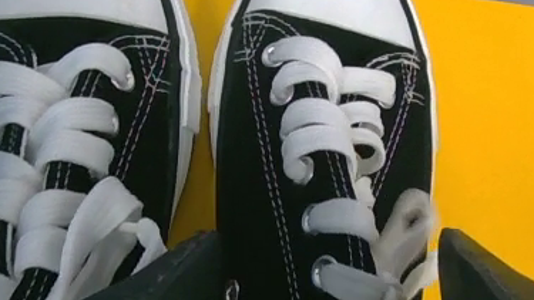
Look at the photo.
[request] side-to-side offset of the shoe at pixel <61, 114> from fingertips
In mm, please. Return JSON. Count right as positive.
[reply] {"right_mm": -72}
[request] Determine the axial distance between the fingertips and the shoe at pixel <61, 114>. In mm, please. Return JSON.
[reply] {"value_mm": 27}
